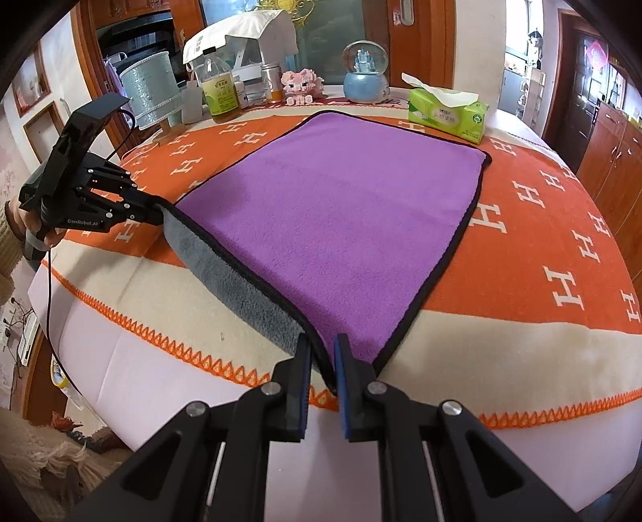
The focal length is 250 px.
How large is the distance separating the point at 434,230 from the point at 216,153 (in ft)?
1.167

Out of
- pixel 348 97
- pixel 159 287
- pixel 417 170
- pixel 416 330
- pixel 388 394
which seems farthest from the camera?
pixel 348 97

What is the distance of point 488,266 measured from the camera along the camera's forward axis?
0.172m

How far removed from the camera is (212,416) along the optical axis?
6.3 centimetres

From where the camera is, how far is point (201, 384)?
0.144m

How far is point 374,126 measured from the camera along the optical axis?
0.323 meters

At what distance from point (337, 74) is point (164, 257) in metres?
0.778

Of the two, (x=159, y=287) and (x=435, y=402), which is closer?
(x=435, y=402)

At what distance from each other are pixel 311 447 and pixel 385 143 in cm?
33.7

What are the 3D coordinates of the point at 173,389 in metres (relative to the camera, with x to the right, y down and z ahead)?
(-0.108, 0.082, 0.142)

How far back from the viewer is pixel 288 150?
300mm

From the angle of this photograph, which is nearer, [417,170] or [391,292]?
[391,292]

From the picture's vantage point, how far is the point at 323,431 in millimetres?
122

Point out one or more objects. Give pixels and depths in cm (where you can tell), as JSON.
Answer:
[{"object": "silver container", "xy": [150, 90]}, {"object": "pink toy", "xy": [301, 87], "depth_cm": 43.4}, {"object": "blue snow globe", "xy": [364, 75], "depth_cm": 37.6}, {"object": "green tissue box", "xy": [447, 114], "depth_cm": 28.8}]

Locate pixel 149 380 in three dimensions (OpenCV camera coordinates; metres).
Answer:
(-0.136, 0.082, 0.146)

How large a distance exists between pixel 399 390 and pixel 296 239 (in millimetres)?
156

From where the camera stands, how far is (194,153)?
0.369m

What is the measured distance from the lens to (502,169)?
25.6 cm
